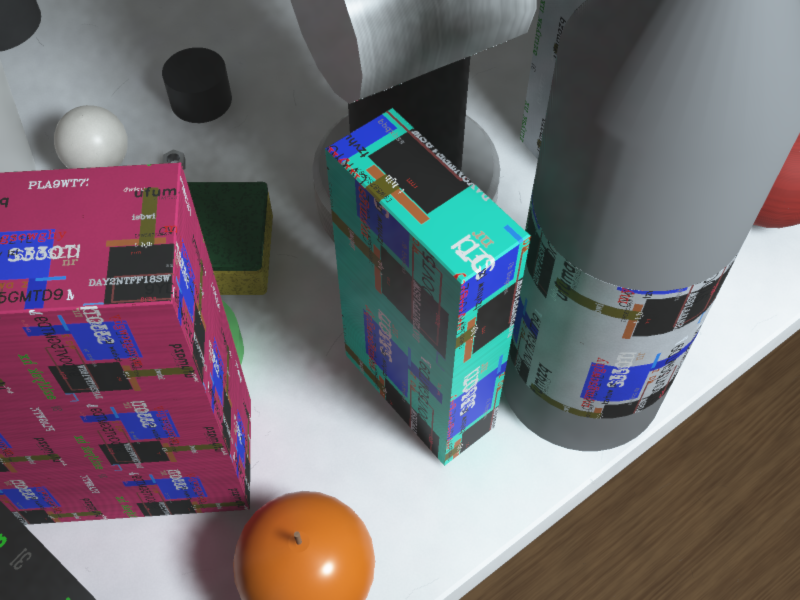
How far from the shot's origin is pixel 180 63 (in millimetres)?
622

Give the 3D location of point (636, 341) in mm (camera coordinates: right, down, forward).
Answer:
(99, 17, 413)

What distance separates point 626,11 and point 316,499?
0.250 meters

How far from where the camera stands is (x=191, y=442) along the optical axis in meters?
0.422

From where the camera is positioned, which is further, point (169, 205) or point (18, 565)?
point (169, 205)

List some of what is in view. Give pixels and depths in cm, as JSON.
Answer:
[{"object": "ball", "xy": [90, 138], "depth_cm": 57.6}, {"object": "box", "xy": [423, 281], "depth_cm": 38.9}]

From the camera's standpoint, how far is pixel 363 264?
43.5cm

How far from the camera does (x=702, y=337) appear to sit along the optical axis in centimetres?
54.7

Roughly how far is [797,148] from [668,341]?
7.25 inches

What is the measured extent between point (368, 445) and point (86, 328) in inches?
8.23

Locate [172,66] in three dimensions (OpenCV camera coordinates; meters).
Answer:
(-0.144, -0.147, 0.621)

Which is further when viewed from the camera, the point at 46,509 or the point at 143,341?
the point at 46,509

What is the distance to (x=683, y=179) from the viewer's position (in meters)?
0.323

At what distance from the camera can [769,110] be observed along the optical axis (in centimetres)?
31.0

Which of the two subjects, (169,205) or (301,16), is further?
(301,16)

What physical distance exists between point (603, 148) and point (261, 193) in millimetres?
276

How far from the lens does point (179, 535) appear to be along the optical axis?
1.601 feet

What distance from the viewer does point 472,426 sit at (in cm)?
49.1
